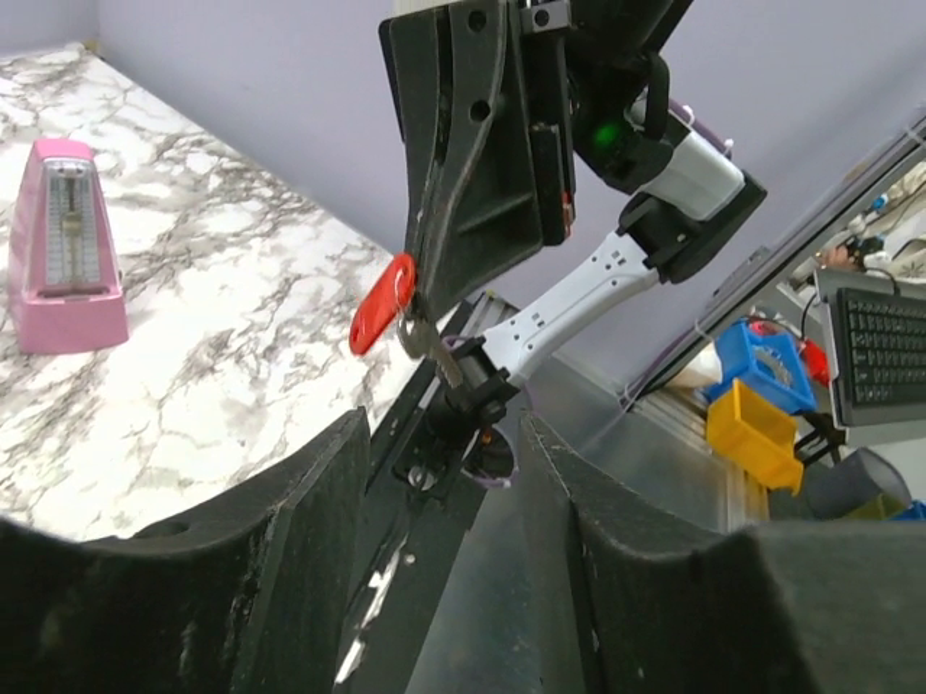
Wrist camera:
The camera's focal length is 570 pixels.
Question: Does steering the gripper right carry it away from the red tag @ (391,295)?
Answer: yes

Question: How far should the red tag @ (391,295) move left/right, up/down and forward/back, in the camera's frame, to reach where the thin silver key @ (420,340) is? Measure in metres. Count right and down and forward as positive.
Answer: [+0.009, +0.015, +0.011]

